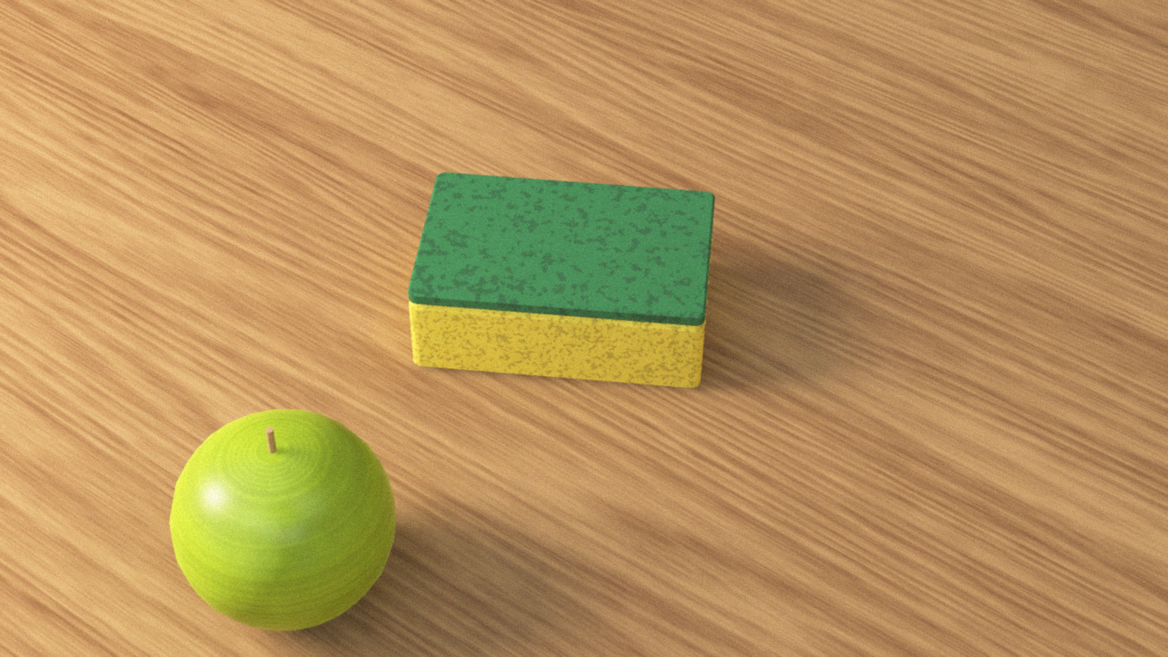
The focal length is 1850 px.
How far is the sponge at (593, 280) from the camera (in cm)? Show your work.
Actual span ~ 11.2 cm
Endpoints: (414, 266), (707, 290)
Apparent span = sqrt((707 - 414)**2 + (290 - 266)**2) = 294 px
Depth = focal length * actual span / apparent span = 1850 * 11.2 / 294 = 70.5 cm
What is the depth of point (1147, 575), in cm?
65.3
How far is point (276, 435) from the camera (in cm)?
60.5
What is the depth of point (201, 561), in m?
0.59
